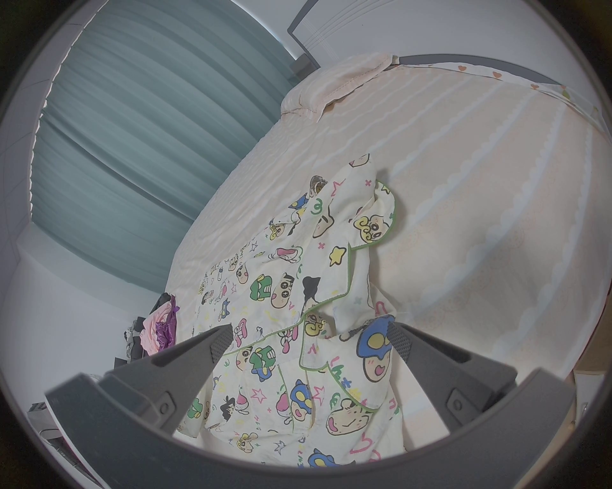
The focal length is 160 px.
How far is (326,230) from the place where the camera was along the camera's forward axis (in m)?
0.191

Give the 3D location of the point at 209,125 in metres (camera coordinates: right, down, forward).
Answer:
(-0.779, -0.963, 1.035)

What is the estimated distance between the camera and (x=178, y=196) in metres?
1.302

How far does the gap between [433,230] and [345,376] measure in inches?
6.36

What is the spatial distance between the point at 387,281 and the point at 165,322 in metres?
0.858

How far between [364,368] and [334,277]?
88mm

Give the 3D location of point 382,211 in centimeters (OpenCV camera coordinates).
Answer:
(9.0, -3.9, 17.9)

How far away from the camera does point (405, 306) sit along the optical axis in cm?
13.7

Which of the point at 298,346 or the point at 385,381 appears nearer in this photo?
the point at 385,381

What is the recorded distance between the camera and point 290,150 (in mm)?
487

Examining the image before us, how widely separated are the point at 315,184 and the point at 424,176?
0.155 meters

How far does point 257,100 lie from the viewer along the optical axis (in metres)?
1.042

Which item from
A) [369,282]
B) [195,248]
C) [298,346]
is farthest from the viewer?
[195,248]

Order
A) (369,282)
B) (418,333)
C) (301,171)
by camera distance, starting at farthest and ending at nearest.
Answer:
1. (301,171)
2. (369,282)
3. (418,333)

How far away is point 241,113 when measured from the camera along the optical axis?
3.501 ft

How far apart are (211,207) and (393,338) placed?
1132 millimetres

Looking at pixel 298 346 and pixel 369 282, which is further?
pixel 298 346

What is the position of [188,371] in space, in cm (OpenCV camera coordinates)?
(-4.9, 5.3, 4.9)

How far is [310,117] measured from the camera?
1.706ft

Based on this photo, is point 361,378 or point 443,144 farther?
point 443,144

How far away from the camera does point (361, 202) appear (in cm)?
19.2

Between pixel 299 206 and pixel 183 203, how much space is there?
163.5 cm

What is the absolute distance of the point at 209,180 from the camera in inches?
52.22
